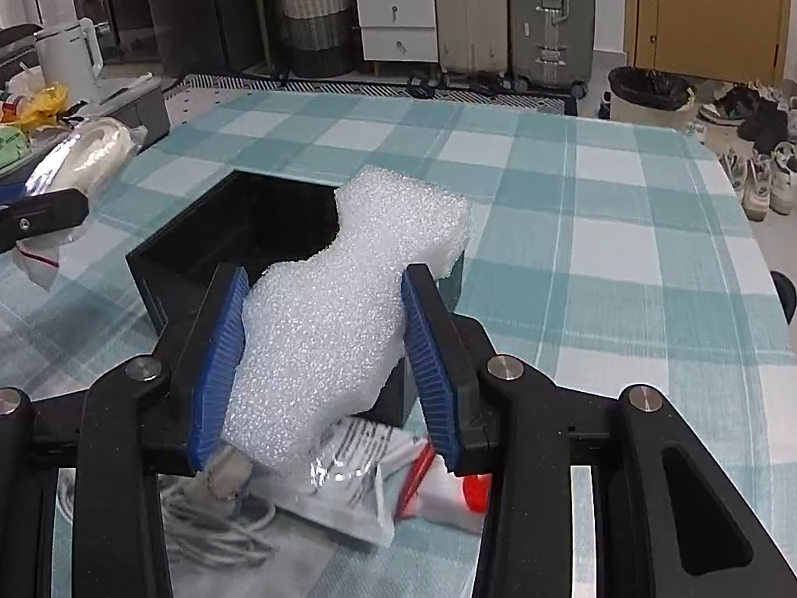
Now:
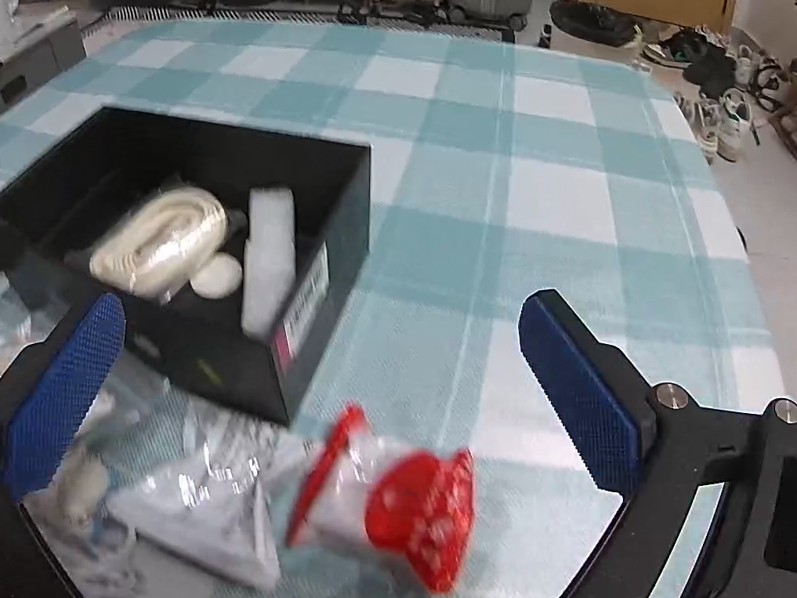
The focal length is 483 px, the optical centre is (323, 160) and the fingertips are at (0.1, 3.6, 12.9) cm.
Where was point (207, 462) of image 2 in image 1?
[332, 453]
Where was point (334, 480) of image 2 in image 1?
[437, 466]
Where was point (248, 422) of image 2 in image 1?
[366, 424]
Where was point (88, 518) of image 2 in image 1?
[232, 497]
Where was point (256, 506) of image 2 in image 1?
[376, 483]
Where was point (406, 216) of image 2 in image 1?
[486, 267]
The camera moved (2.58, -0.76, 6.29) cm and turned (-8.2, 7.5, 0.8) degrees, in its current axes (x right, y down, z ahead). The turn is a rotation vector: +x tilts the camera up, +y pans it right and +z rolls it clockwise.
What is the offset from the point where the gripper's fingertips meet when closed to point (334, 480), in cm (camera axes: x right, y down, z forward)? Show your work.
In image 1: (437, 466)
Lens distortion: noticeable, but triangulation still works here
Without the rotation = (437, 466) rotated by (8.2, -7.5, -0.8) degrees = (369, 370)
Shift in y = 370 − 480 = -110 px
Pixels from centre = 370 − 160 = 210 px
Depth = (focal length × move down − pixels from centre × move ahead) / shift = (483 × (-0.76) − 210 × 6.29) / (-110) = (-367.08 − 1320.9) / (-110) = -1687.98 / (-110) = 15.3 cm
Right of the camera ≈ 0.4 cm
Down from the camera ≈ 12.1 cm
From the fingertips = (right, down, depth) − fingertips = (0.4, 12.1, 15.3) − (0.1, 3.6, 12.9) = (0.3, 8.5, 2.4) cm
Between the fingers? no
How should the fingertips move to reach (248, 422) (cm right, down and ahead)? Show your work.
In image 1: (366, 424)
Lens distortion: noticeable, but triangulation still works here
Without the rotation = (366, 424) rotated by (8.2, -7.5, -0.8) degrees = (305, 339)
Shift in y = 339 − 422 = -83 px
Pixels from centre = 339 − 160 = 179 px
Depth = (focal length × move down − pixels from centre × move ahead) / shift = (483 × (-0.76) − 179 × 6.29) / (-83) = (-367.08 − 1125.91) / (-83) = -1492.99 / (-83) = 18.0 cm
Right of the camera ≈ -3.2 cm
Down from the camera ≈ 11.0 cm
From the fingertips = (right, down, depth) − fingertips = (-3.2, 11.0, 18.0) − (0.1, 3.6, 12.9) = (-3.3, 7.4, 5.1) cm
Between the fingers? no
